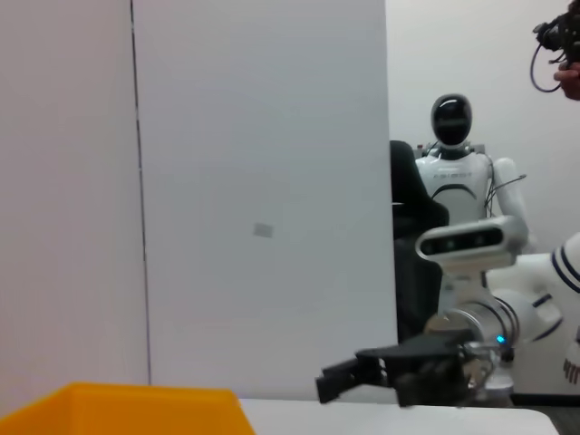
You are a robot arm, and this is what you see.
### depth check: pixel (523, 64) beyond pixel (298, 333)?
Yes.

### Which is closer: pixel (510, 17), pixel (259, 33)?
The nearer one is pixel (259, 33).

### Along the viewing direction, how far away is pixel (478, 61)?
It's 2.50 meters away.

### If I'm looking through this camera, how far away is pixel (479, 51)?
2.50 meters or so.

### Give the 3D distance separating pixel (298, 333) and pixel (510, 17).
Approximately 2.17 meters.

